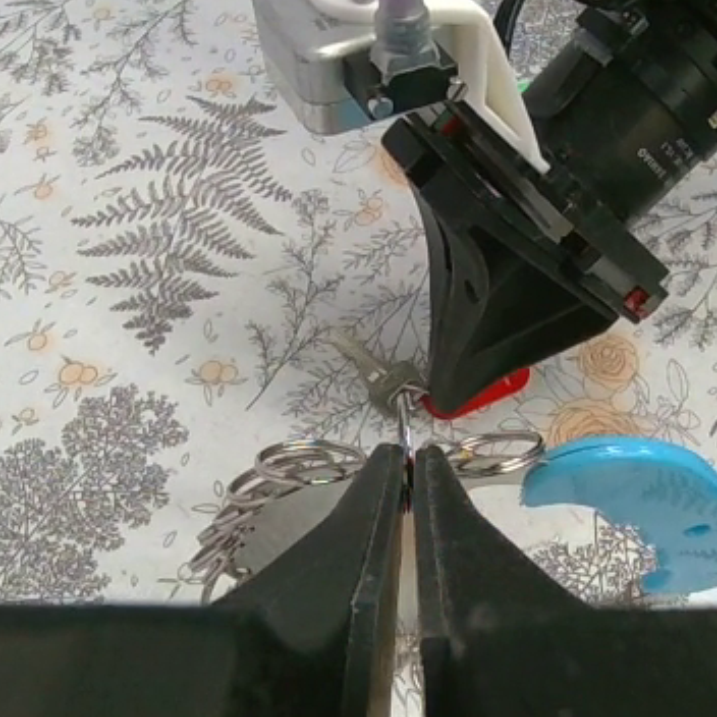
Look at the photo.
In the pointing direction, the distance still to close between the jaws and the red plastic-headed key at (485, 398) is 11.5 centimetres.
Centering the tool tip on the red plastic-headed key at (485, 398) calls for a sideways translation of 2.9 centimetres to the right.
